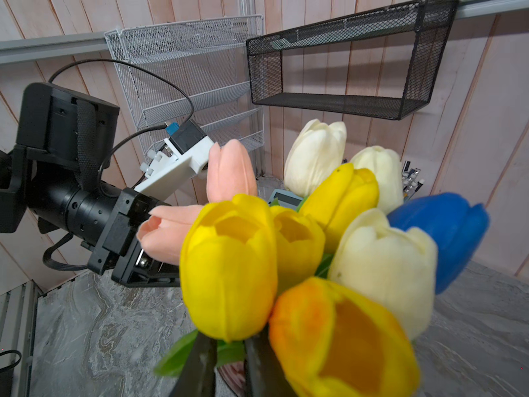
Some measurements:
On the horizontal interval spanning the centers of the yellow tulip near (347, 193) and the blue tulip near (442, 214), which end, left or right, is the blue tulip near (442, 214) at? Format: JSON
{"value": "right"}
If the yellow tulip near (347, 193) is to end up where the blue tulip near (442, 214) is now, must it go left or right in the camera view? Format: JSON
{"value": "right"}
